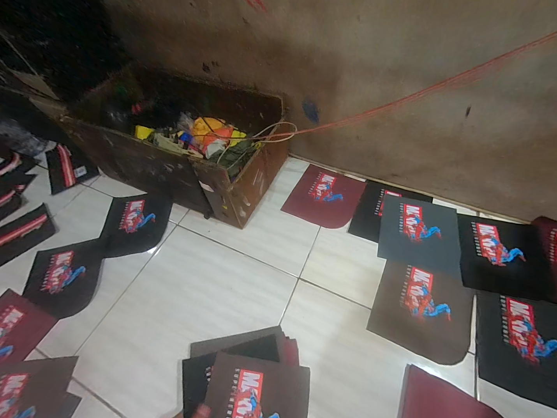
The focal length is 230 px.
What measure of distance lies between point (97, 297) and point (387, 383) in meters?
0.732

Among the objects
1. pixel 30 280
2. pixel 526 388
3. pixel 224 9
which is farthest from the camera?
pixel 30 280

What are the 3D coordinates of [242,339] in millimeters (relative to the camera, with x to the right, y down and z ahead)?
(-81, 295, 528)

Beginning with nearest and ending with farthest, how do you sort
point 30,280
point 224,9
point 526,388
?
point 526,388 → point 224,9 → point 30,280

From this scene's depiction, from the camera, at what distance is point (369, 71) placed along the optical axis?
54.2cm

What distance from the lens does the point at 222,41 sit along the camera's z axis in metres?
0.659

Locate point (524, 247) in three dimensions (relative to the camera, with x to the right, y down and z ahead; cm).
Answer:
(64.4, 10.0, 61.3)

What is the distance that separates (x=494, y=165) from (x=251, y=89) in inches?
26.59

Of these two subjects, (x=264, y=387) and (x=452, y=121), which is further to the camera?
(x=452, y=121)

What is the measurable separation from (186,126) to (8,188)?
2.496ft

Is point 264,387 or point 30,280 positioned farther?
point 30,280

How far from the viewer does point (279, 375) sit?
1.607ft

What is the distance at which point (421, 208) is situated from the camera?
69.8 centimetres

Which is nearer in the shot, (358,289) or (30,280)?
(358,289)

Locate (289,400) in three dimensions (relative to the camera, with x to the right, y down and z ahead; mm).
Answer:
(22, 382, 466)

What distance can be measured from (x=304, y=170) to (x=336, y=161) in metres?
0.112

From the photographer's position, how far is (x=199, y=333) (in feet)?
1.811

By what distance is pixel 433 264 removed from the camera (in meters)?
0.606

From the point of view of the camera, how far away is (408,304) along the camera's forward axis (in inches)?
21.76

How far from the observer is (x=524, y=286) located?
555 mm

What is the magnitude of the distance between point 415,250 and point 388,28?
52.5 centimetres

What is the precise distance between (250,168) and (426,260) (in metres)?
0.519

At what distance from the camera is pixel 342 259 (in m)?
0.619
